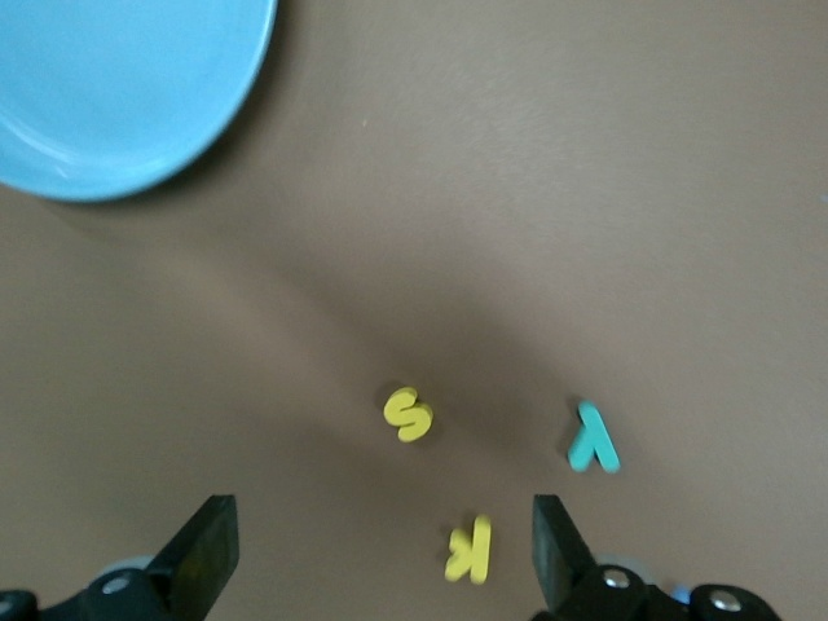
How far ahead of the fingertips, in the direction they point, is the blue plate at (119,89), in cm? Leave out the unit.
=> 8.0
Is the blue plate on the gripper's right or left side?
=> left
Looking through the gripper camera, what's the vertical distance between the gripper's aim line and the blue plate, in cm? Leave out the unit. Count up as positive.
=> +16.1
